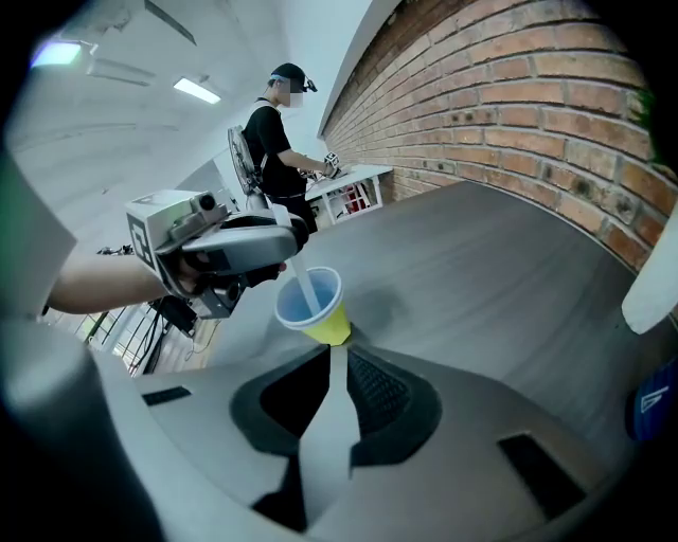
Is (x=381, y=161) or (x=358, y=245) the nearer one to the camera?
(x=358, y=245)

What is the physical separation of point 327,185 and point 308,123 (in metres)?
3.120

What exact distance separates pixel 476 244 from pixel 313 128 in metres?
4.033

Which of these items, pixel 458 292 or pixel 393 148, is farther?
pixel 393 148

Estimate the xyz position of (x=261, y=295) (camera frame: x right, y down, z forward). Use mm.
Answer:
(-175, 66, 336)

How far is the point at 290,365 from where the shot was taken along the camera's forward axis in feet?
0.245

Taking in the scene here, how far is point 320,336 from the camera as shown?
0.167m

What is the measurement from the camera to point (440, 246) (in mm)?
260

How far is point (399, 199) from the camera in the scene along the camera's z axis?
40.62 inches

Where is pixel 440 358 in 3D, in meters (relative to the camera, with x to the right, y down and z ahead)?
(0.108, 0.098, 0.140)

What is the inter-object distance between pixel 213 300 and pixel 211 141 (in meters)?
4.732

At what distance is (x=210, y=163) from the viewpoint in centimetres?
297.9

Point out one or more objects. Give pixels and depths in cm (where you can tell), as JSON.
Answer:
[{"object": "cup", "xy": [334, 326], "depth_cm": 16.5}, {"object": "straw", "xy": [309, 294]}, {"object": "person", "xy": [278, 132]}]

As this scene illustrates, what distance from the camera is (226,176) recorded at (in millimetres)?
3140

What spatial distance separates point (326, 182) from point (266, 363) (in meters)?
1.201

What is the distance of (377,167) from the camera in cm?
104.1

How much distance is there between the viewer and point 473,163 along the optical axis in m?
0.379

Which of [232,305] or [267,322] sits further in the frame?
[267,322]
